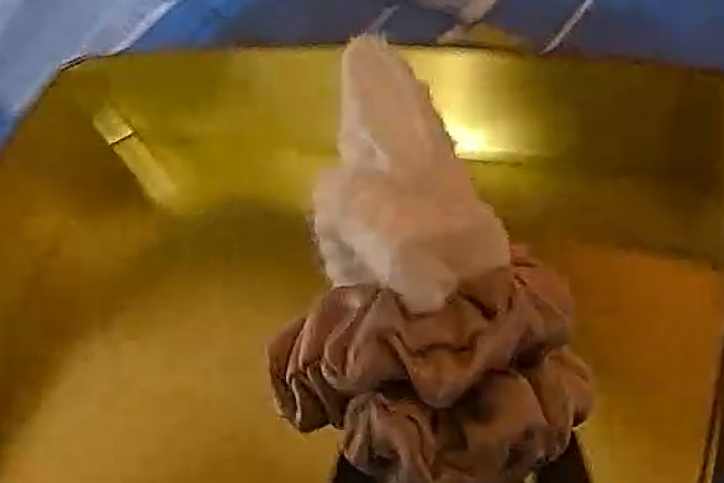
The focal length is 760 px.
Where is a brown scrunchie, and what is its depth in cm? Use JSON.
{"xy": [477, 388], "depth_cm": 10.1}
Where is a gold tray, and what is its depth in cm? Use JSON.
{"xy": [67, 437], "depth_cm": 25.1}
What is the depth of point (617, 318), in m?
0.224
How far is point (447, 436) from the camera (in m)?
0.100
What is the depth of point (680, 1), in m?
0.284
